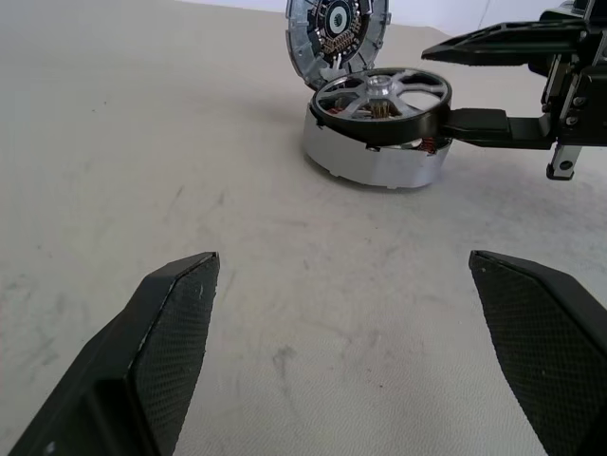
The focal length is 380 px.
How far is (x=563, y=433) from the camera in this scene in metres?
0.067

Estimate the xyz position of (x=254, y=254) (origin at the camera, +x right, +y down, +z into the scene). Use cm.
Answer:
(-2.3, 1.0, 16.5)

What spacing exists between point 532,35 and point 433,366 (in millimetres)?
171

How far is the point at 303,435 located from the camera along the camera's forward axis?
0.108 metres

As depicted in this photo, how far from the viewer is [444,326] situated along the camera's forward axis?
0.486 ft

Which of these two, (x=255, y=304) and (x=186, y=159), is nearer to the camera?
(x=255, y=304)

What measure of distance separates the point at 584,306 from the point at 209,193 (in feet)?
0.551

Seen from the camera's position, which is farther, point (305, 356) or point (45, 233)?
point (45, 233)

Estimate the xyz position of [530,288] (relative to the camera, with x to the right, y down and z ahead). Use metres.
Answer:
(0.046, 0.012, 0.077)

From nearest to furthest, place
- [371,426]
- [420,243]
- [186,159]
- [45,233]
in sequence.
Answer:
[371,426] < [45,233] < [420,243] < [186,159]

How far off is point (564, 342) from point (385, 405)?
0.067 metres

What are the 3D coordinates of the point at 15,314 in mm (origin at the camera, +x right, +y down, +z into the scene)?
(-100, 29, 125)

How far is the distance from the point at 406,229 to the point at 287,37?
0.139 metres

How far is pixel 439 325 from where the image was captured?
14.8 cm

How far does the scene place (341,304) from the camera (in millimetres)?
150

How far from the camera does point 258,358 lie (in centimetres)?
12.6

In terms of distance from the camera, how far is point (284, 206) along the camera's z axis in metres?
0.197

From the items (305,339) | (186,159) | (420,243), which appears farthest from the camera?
(186,159)

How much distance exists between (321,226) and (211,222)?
53 mm

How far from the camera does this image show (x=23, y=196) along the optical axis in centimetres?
17.3

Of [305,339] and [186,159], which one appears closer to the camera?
[305,339]

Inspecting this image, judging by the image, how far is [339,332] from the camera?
139mm

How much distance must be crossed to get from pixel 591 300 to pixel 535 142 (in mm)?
168
